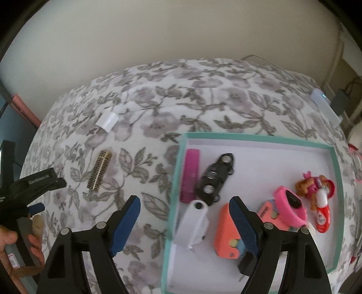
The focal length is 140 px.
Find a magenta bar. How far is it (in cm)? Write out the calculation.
Position in the image: (191, 174)
Edge pixels: (186, 203), (193, 148)
Apparent size = sqrt((193 - 186)^2 + (203 - 148)^2) = 55 px
Actual size: about 8.1 cm
Distance = focal length * actual size / apparent size = 140 * 8.1 / 55 = 20.6 cm
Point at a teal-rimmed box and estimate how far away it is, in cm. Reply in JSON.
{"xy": [175, 180], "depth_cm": 17.6}
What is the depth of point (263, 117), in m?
0.230
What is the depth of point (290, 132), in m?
0.208
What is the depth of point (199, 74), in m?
0.314
